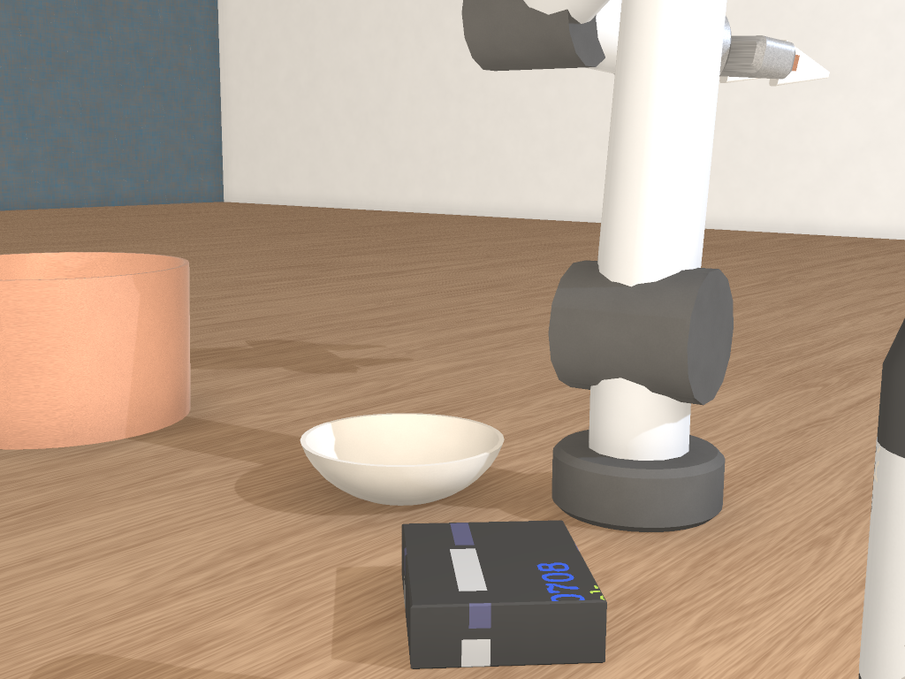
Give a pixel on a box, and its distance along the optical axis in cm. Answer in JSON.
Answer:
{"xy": [499, 596], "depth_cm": 42.7}

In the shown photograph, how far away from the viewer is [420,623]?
1.375 feet

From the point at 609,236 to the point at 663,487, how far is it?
13.8cm

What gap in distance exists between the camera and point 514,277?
1734mm

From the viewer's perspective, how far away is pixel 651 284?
22.51 inches

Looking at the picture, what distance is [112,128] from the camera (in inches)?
146.53

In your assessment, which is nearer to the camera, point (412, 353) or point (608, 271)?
point (608, 271)

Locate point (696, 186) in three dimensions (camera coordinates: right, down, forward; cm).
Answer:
(13.1, -8.2, 57.8)

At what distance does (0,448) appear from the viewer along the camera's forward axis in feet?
2.386

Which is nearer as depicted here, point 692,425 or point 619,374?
point 619,374

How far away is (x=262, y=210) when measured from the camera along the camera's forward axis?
11.616 feet

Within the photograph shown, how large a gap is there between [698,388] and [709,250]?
1.709 m

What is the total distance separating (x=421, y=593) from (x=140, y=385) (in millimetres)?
397

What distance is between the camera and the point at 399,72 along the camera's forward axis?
3.468 meters

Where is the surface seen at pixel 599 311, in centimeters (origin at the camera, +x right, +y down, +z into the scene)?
(7.9, -1.5, 57.8)

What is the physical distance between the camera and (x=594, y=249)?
2224mm

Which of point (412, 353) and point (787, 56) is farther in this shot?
point (412, 353)

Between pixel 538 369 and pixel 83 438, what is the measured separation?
429 millimetres
